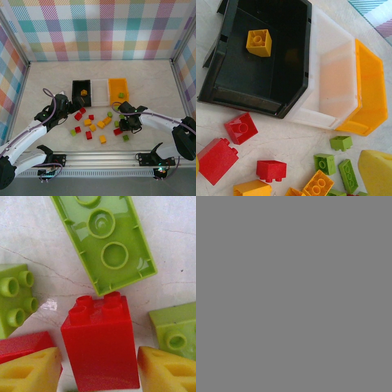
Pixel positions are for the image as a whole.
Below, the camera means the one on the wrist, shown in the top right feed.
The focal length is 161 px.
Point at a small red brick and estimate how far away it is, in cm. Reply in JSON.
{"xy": [270, 169], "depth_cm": 21.3}
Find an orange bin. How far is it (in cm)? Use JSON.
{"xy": [370, 94], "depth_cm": 37.0}
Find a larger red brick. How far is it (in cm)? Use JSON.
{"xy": [217, 159], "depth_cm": 17.7}
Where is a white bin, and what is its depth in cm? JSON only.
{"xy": [332, 81], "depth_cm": 31.9}
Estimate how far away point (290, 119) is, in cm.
24.3
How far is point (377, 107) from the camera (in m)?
0.352
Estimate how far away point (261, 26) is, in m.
0.280
